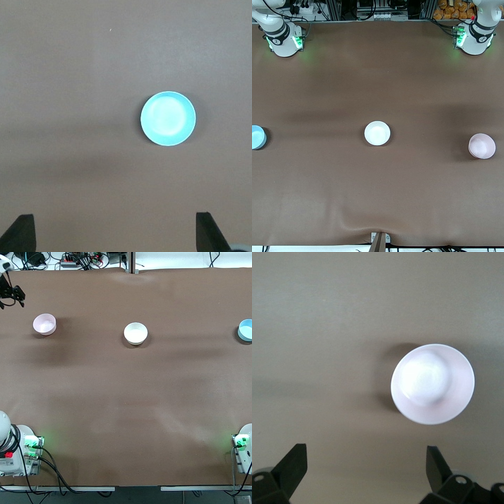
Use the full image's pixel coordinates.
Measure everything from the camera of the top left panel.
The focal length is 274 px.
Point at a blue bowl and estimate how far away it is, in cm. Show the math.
Position in the image: (167, 119)
Opposite edges: (140, 118), (195, 118)
Size in the image = 195 - 140 = 55 px
Physical size ≈ 12.5 cm
Depth = focal length * physical size / size in the image = 274 * 12.5 / 55 = 62.3 cm
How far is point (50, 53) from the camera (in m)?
0.628
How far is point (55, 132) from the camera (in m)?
0.651
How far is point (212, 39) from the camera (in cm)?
61.7
